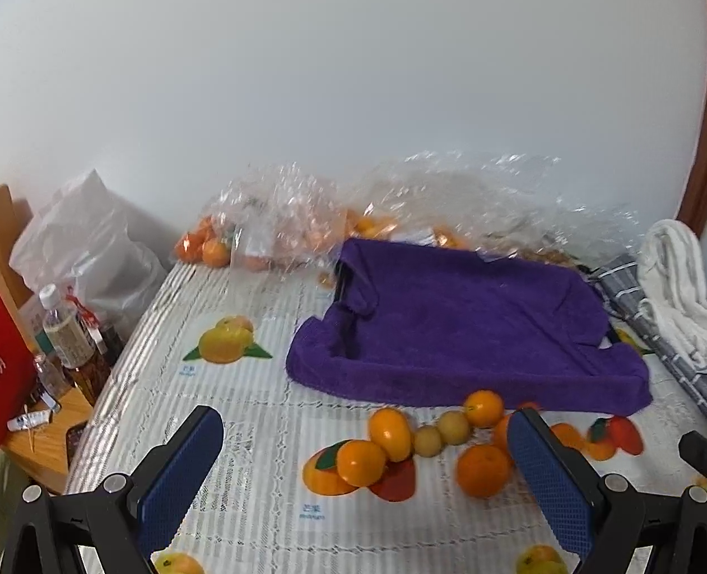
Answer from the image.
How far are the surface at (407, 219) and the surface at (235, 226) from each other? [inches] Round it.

approx. 9in

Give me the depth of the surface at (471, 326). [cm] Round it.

approx. 36cm

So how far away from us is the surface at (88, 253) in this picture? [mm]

approx. 376mm

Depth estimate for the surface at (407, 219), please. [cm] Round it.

approx. 44cm

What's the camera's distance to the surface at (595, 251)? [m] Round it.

approx. 0.45m

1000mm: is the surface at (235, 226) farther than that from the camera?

no

